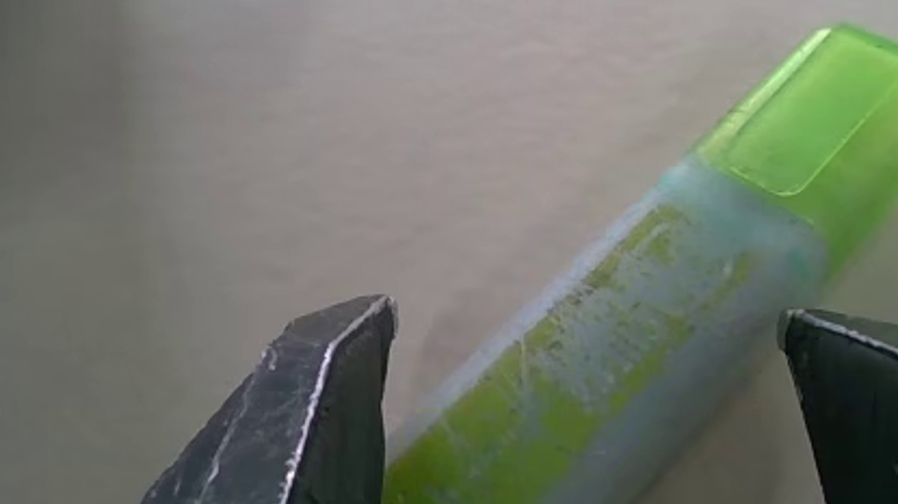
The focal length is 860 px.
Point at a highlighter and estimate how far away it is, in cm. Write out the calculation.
Pixel: (658, 332)
Endpoints: (559, 282), (705, 420)
Apparent size = sqrt((705 - 559)^2 + (420 - 282)^2) = 201 px
Physical size ≈ 2.5 cm
Depth = focal length * physical size / apparent size = 860 * 2.5 / 201 = 10.7 cm
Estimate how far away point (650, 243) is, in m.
0.110
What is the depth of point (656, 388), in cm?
10.2
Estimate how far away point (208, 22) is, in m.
0.150
